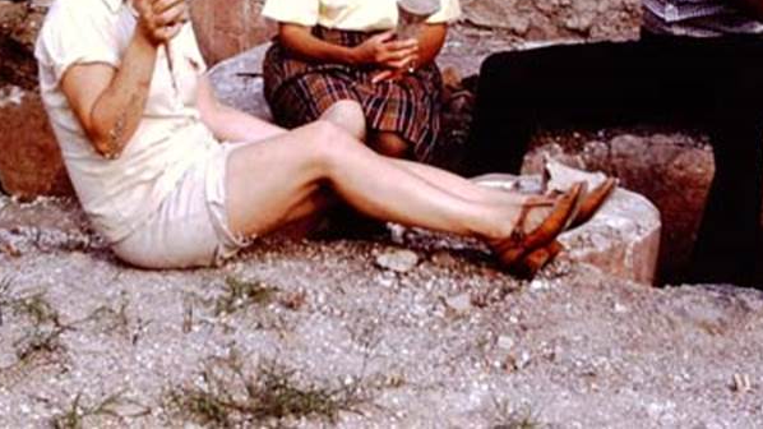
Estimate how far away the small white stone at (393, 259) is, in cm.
354.9
